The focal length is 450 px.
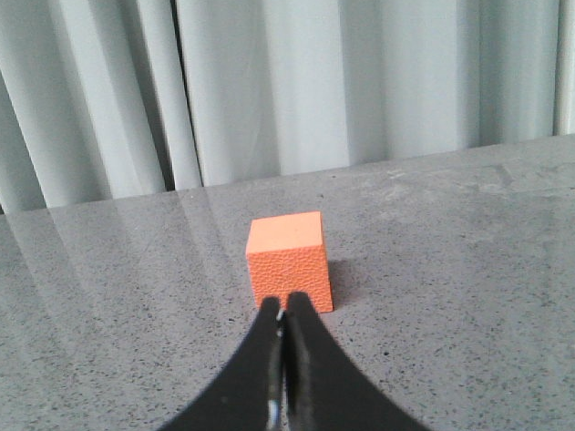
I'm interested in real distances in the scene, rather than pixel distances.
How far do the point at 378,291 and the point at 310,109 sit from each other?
1.178 feet

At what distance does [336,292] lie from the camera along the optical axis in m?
0.375

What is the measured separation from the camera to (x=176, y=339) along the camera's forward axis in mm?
350

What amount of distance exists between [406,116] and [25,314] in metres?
0.539

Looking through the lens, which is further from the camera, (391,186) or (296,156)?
(296,156)

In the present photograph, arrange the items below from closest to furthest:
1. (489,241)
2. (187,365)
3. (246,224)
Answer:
(187,365), (489,241), (246,224)

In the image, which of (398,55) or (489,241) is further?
(398,55)

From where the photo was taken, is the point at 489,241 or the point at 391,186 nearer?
the point at 489,241

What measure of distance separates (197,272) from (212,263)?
0.019 metres

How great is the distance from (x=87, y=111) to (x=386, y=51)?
1.478ft

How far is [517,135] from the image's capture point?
0.670 metres

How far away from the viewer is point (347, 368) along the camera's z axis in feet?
0.260

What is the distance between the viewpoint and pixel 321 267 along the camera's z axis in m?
0.334

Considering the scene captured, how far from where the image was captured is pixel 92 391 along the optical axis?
0.312 meters

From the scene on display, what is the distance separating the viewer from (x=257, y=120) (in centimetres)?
66.8

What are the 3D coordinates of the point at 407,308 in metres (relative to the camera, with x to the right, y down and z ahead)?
(0.090, 0.070, 0.341)

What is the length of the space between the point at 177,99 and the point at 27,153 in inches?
11.21

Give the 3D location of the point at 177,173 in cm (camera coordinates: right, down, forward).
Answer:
(-17.1, -6.5, 69.3)

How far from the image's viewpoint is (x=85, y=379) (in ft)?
1.063

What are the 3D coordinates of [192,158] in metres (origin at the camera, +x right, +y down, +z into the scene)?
(-0.145, -0.088, 0.685)

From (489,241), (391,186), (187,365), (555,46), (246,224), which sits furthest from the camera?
(555,46)

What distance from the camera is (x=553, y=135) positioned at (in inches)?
26.31

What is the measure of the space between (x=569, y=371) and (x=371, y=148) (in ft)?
1.528
